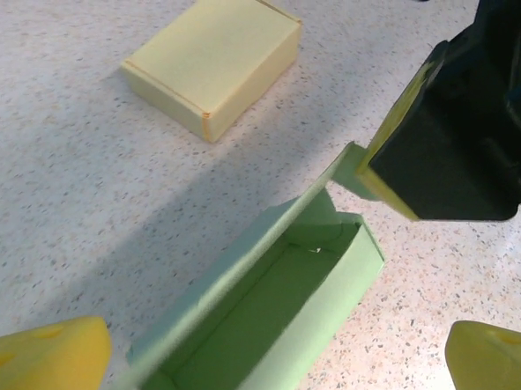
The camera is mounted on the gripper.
Prompt: Give me the in-plane correction for aiming the gripper at the paper box at (187,367). Roughly is fine.
Response: 3 in left; 6 in down.

Prompt: With 2 in more along my pointing direction, would I still be short of the paper box at (187,367)?
Response: Yes.

